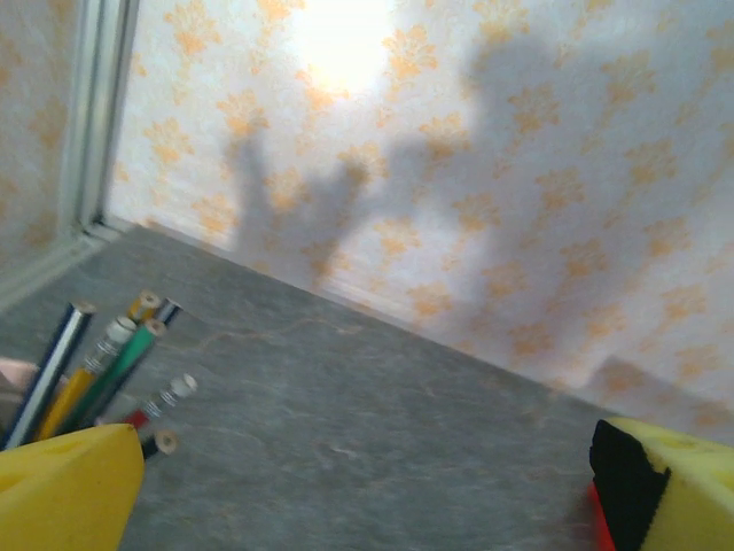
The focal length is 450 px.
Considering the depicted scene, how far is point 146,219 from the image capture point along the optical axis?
556 mm

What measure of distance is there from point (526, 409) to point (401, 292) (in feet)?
0.656

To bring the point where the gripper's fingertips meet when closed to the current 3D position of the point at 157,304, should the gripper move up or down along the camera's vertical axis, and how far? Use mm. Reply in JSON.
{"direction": "up", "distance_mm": 25}

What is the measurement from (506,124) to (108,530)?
0.491 meters

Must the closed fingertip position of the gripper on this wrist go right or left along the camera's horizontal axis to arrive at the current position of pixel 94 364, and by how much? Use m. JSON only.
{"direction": "left", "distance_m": 0.086}

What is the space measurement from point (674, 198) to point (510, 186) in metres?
0.182

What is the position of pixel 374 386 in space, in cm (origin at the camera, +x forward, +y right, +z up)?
(44.7, 1.3, -10.8)

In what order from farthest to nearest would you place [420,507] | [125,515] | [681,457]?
[420,507] → [125,515] → [681,457]

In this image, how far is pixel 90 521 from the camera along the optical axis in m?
0.079

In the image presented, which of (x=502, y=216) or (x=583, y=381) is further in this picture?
(x=583, y=381)

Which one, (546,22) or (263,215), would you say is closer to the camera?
(546,22)

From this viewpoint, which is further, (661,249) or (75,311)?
(661,249)

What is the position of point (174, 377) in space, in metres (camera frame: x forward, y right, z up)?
(0.360, -0.149, -0.080)

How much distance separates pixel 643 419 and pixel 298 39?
660mm

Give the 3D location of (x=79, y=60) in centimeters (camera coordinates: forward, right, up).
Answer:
(43.7, -27.6, 21.1)

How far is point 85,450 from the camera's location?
0.260 ft

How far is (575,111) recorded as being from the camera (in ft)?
1.539

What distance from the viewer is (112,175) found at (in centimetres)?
53.3

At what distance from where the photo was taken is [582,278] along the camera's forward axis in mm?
548

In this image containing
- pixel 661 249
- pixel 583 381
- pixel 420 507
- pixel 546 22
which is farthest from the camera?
pixel 583 381

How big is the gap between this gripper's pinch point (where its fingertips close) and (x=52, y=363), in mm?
99

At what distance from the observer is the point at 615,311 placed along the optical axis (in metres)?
0.563

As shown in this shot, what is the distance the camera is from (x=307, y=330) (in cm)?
48.5

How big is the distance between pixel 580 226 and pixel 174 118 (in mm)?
479

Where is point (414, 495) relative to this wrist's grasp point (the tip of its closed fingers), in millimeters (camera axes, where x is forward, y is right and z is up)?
(259, 41, -137)

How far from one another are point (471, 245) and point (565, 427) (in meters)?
0.236

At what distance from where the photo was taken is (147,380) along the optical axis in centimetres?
34.7
